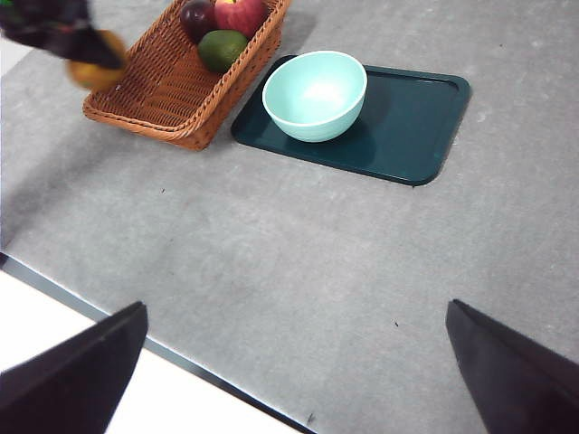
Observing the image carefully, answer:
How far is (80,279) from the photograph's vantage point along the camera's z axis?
46.5 cm

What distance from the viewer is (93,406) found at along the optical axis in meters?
0.097

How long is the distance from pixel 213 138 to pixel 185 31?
0.198 m

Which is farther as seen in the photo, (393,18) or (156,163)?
(393,18)

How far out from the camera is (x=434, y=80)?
1.639 feet

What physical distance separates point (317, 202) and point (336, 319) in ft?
0.438

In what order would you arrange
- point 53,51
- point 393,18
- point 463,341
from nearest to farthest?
point 463,341, point 53,51, point 393,18

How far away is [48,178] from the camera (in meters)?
0.570

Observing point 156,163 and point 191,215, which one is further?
point 156,163

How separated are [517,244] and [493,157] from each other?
103mm

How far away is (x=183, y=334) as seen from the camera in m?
0.402

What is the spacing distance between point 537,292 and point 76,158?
58.4 centimetres

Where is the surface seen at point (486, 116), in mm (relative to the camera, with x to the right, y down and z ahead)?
(213, -112, 461)

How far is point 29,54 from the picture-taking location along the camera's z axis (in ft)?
2.531

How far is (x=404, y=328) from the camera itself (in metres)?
0.358

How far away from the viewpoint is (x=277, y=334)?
38.0cm

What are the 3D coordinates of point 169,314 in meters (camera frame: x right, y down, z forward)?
(-0.130, 0.100, 0.417)

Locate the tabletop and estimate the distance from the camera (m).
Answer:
(299, 261), 0.416 m
